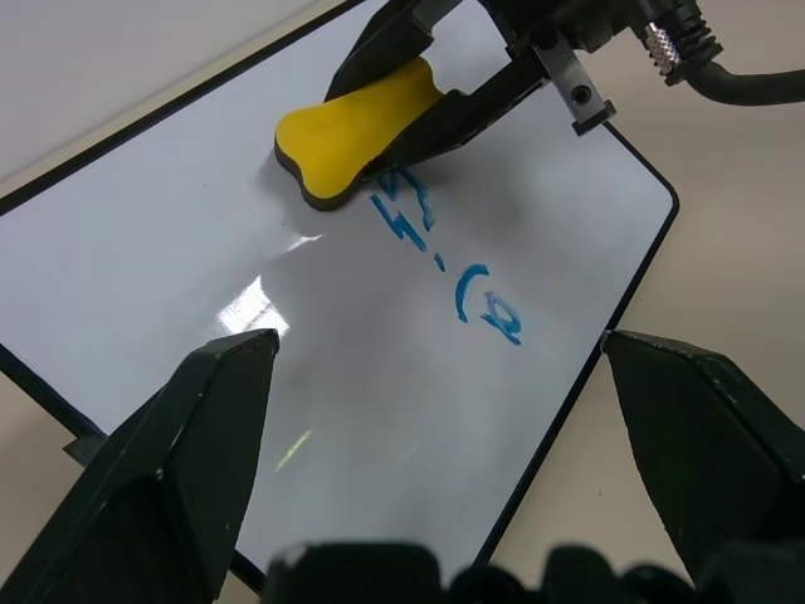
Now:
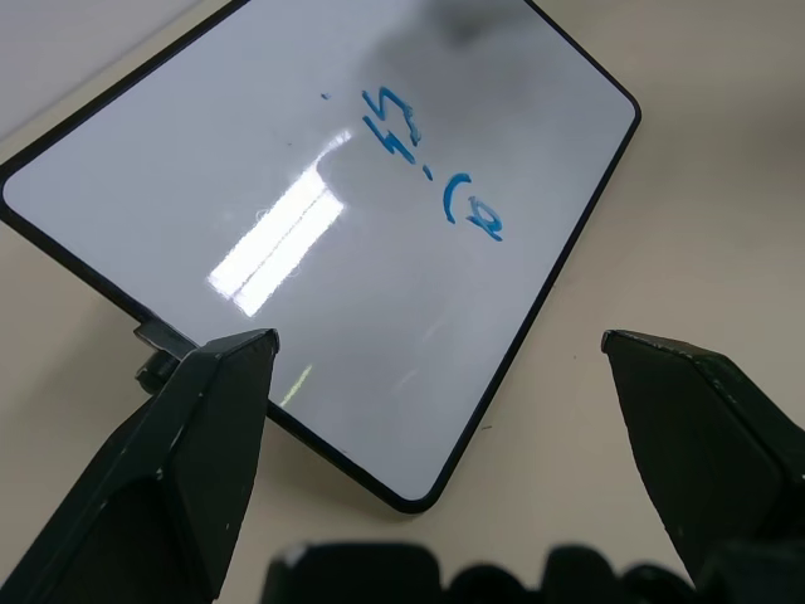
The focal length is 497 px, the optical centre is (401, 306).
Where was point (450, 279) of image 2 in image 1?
[458, 390]
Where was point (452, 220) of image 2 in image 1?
[463, 318]
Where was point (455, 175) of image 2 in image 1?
[471, 266]
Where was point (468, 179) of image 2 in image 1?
[486, 271]
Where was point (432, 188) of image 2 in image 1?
[442, 279]
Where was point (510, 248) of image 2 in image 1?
[530, 352]
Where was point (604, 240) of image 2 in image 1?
hidden
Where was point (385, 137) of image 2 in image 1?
[394, 220]
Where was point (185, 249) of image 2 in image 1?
[143, 344]
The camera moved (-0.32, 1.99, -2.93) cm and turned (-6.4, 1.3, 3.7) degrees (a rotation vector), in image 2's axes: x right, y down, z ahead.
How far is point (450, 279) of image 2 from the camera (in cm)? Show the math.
Same point in image 1: (458, 390)
Lens distortion: small
With the camera's turn undone = (458, 390) rotated by (6.4, -1.3, -3.7) degrees = (449, 330)
Parallax in y = 330 - 279 = 51 px
Pixels from centre = 330 - 306 = 24 px
Depth = (focal length * move down - pixels from centre * move ahead) / parallax = (497 * 1.99 - 24 * (-2.93)) / 51 = (989.03 - (-70.32)) / 51 = 1059.35 / 51 = 20.8 cm
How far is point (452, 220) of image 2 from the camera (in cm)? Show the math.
Same point in image 1: (463, 318)
Lens distortion: small
With the camera's turn undone = (463, 318) rotated by (6.4, -1.3, -3.7) degrees = (451, 259)
Parallax in y = 259 - 220 = 39 px
Pixels from centre = 259 - 306 = -47 px
Depth = (focal length * move down - pixels from centre * move ahead) / parallax = (497 * 1.99 - (-47) * (-2.93)) / 39 = (989.03 - 137.71) / 39 = 851.32 / 39 = 21.8 cm
